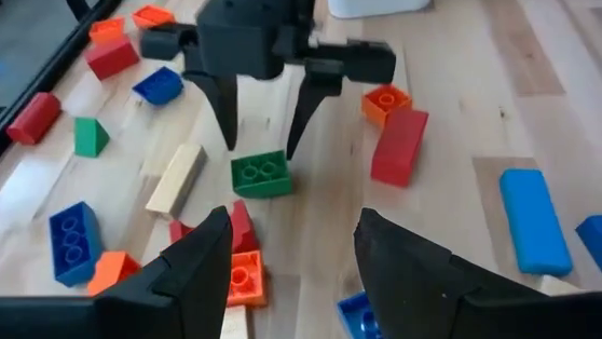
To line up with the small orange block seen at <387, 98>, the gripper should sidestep right.
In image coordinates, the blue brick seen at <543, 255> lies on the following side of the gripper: right.
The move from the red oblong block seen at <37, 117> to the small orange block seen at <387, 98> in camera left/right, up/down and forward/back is 37.3 centimetres to the right, 0.5 centimetres up and 7.8 centimetres back.
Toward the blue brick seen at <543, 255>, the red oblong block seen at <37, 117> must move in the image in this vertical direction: down.
